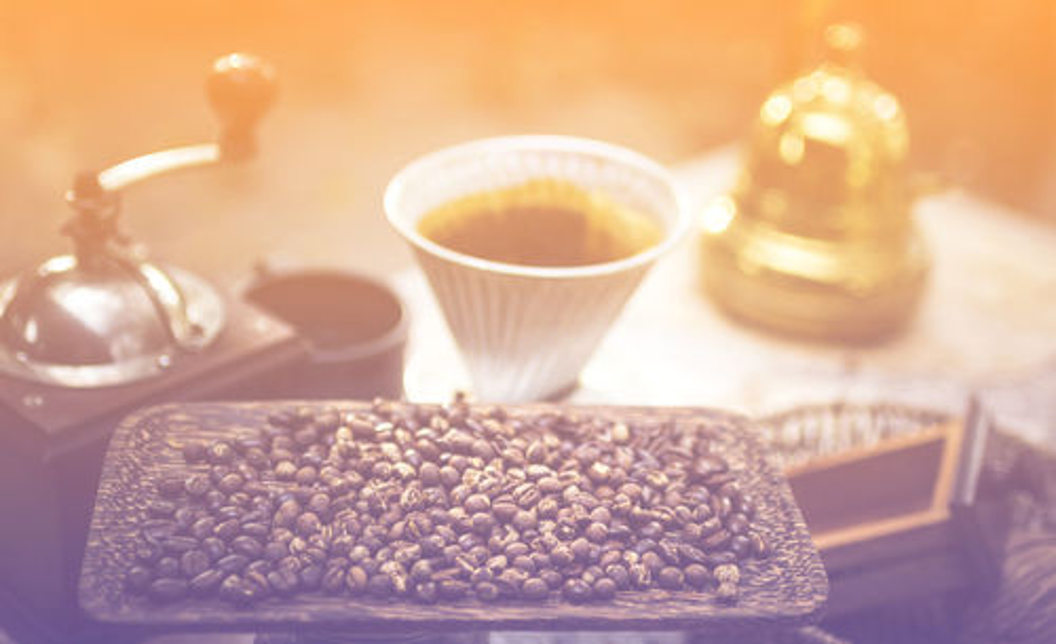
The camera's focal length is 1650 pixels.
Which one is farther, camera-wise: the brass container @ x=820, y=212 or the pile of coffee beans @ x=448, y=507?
Out of the brass container @ x=820, y=212 and the pile of coffee beans @ x=448, y=507, the one further from the camera is the brass container.
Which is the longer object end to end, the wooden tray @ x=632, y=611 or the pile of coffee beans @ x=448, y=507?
Between the pile of coffee beans @ x=448, y=507 and the wooden tray @ x=632, y=611, the bigger item is the wooden tray.
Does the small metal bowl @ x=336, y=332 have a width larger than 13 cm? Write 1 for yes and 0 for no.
0
